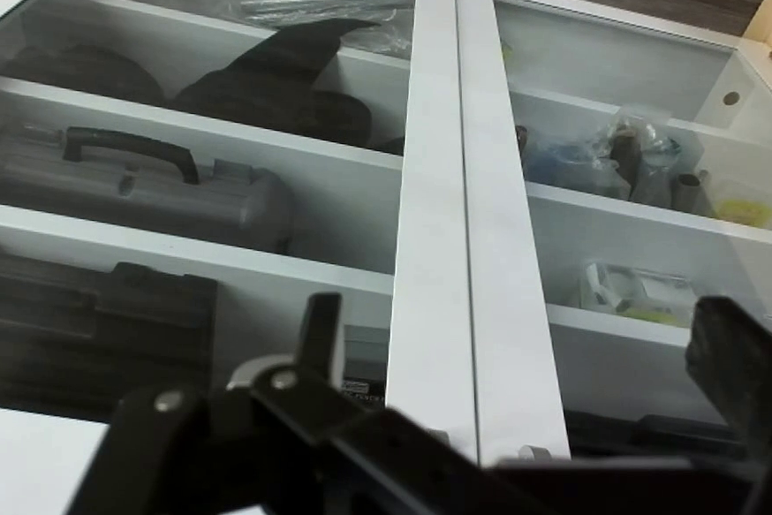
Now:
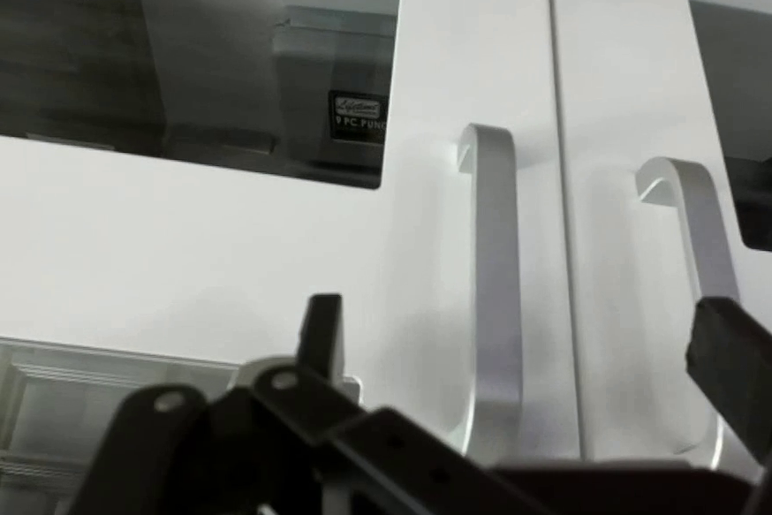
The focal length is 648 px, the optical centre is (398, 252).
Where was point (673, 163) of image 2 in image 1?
[532, 448]
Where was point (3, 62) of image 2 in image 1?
[123, 359]
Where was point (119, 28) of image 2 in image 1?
[204, 339]
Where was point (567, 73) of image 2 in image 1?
[481, 390]
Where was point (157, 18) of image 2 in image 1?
[225, 329]
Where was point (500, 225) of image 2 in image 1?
hidden
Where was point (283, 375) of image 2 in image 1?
on the gripper
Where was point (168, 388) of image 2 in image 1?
on the gripper
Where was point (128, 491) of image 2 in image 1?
on the gripper
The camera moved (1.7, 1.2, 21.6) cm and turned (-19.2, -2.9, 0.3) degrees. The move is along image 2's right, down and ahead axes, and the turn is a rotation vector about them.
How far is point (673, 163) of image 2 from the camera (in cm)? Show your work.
Same point in image 1: (532, 448)
Lens distortion: small
With the camera's turn undone = (532, 448) rotated by (19.2, 2.9, -0.3) degrees = (561, 225)
Shift in x = 561 - 673 = -112 px
Pixels from centre = 561 - 398 = 163 px
Depth = (focal length * move right - pixels from centre * move ahead) / shift = (648 * 1.7 - 163 * 21.6) / (-112) = (1101.6 - 3520.8) / (-112) = -2419.2 / (-112) = 21.6 cm
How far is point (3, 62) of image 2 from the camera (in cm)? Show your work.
Same point in image 1: (123, 359)
Lens distortion: small
With the camera's turn undone = (123, 359) rotated by (19.2, 2.9, -0.3) degrees = (161, 141)
Shift in x = 161 - 3 = 158 px
Pixels from centre = 161 - 398 = -237 px
Depth = (focal length * move right - pixels from centre * move ahead) / shift = (648 * 1.7 - (-237) * 21.6) / 158 = (1101.6 - (-5119.2)) / 158 = 6220.8 / 158 = 39.4 cm
